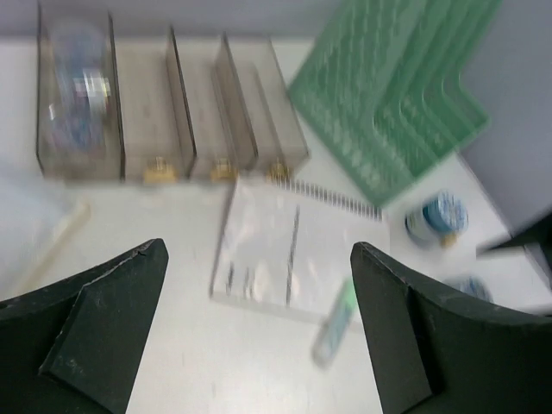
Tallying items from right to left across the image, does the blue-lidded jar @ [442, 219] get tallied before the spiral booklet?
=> Yes
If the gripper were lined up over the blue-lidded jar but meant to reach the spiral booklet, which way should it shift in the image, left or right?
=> Left
